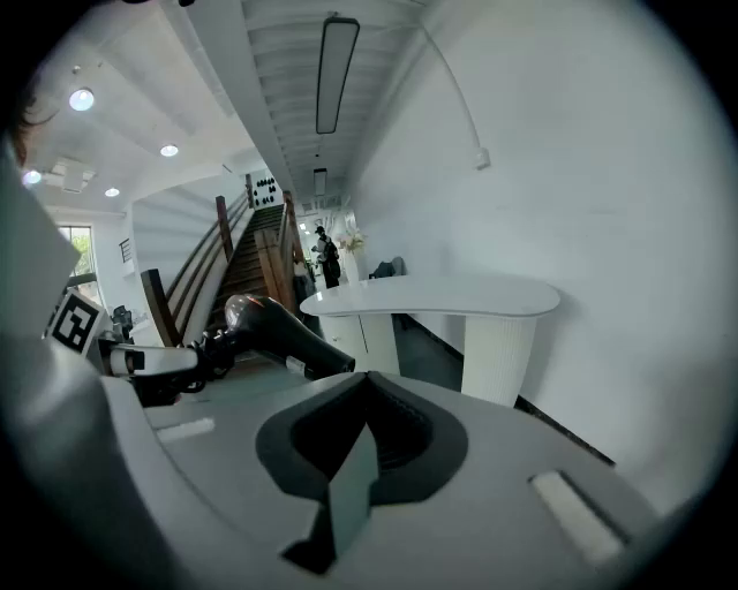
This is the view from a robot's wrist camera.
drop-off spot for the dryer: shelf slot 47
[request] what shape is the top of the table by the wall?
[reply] it has a rounded, curvy top, a bit like a bean.
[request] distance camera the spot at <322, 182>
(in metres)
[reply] Around 2.62 m
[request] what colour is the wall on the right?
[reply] the wall on the right is white.
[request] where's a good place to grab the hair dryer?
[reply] by its handle
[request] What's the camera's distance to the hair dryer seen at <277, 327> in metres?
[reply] Around 0.22 m
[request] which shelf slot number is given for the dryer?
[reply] slot 47
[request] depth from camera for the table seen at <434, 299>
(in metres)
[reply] Around 0.59 m
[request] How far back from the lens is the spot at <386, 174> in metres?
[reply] Around 1.55 m
